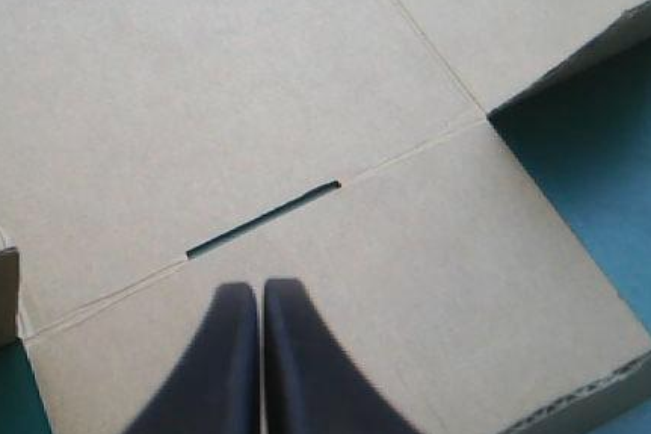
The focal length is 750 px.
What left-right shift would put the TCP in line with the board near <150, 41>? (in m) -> 0.037m to the left
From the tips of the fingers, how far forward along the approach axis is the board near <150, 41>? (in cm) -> 17.1cm
